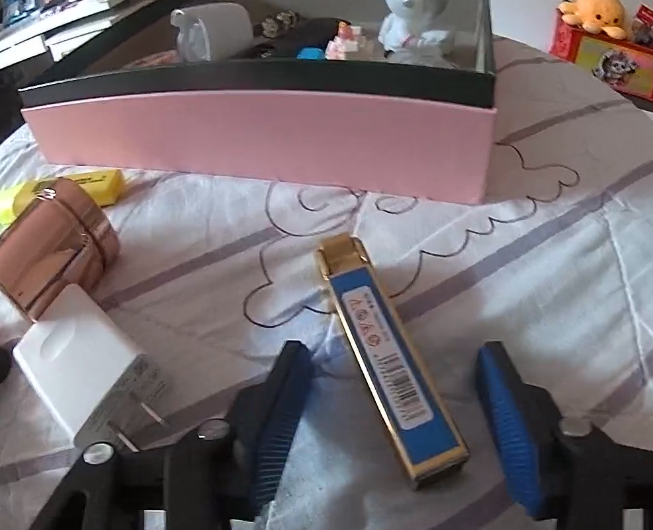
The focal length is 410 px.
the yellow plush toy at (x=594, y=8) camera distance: 723 mm.
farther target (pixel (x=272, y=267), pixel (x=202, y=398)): Pixel (x=272, y=267).
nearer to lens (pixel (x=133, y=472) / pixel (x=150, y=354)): Pixel (x=133, y=472).
